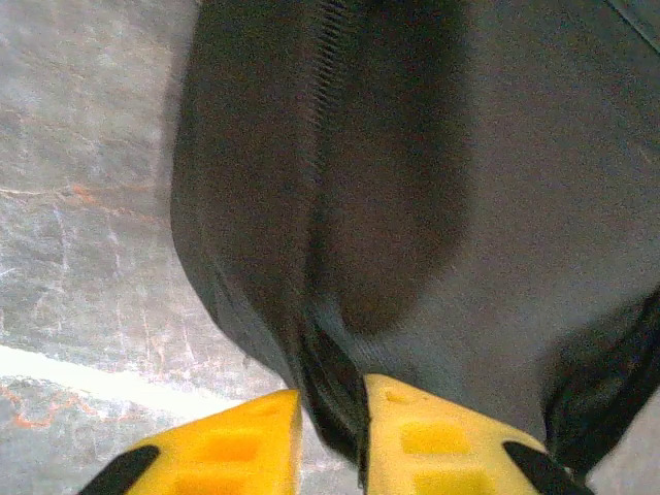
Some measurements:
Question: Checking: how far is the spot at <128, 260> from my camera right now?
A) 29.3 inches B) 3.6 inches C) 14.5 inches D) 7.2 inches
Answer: D)

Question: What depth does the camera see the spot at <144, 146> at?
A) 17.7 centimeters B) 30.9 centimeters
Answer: A)

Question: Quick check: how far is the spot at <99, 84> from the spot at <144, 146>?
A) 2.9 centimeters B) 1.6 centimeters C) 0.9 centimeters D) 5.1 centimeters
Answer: A)

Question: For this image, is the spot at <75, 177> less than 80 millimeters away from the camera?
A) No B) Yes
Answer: A)

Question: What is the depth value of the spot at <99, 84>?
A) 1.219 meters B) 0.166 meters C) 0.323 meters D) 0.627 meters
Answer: B)

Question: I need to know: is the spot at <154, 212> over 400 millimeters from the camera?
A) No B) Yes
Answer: A)

